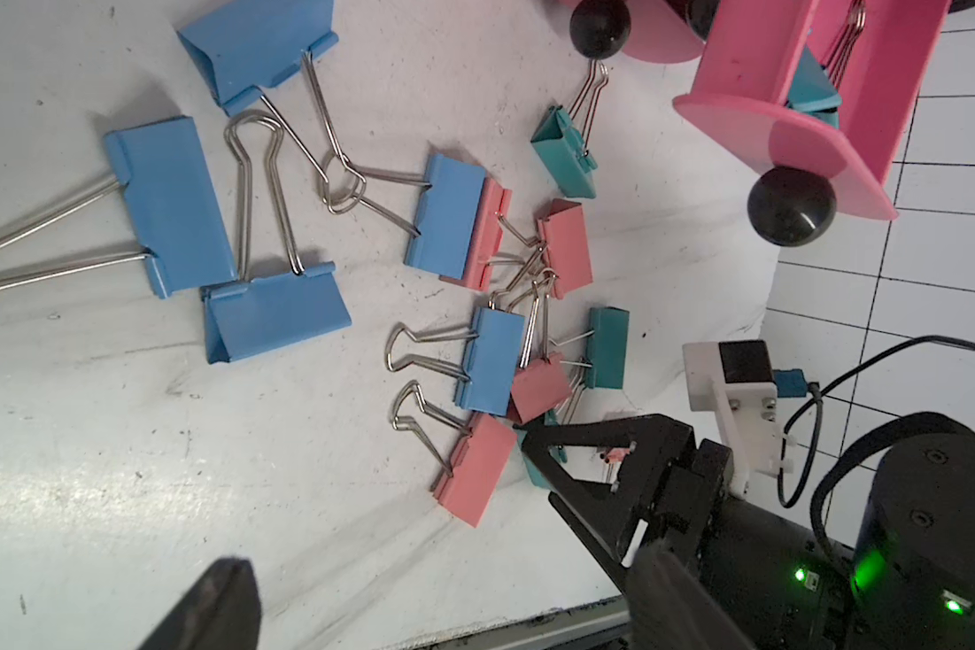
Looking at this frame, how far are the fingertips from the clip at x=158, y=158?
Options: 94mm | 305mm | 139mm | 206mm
139mm
